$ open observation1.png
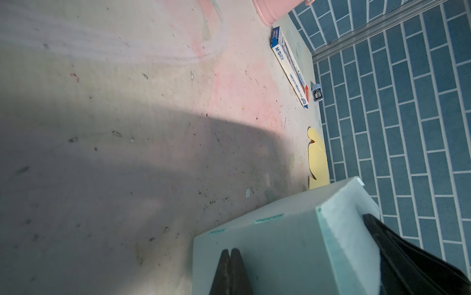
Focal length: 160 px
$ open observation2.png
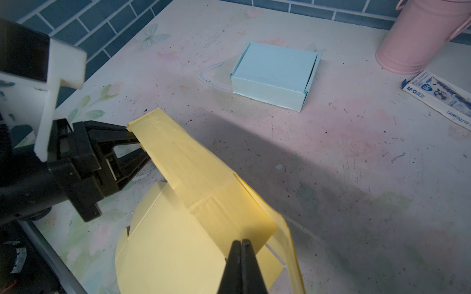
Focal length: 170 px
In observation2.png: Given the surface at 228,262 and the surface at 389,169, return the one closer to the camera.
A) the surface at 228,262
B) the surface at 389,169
A)
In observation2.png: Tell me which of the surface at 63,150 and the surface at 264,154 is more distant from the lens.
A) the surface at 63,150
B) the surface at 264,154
B)
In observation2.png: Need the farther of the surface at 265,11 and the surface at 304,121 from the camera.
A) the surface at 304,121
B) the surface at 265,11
B)
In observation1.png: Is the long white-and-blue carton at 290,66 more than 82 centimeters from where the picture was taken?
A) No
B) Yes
A)
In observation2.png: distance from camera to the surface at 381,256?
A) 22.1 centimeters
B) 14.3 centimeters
A)
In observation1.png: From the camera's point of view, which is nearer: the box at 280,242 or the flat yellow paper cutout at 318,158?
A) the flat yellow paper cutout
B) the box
B)
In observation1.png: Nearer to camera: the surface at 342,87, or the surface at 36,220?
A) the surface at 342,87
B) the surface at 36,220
B)
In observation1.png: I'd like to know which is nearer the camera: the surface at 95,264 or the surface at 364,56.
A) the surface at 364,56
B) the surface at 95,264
B)
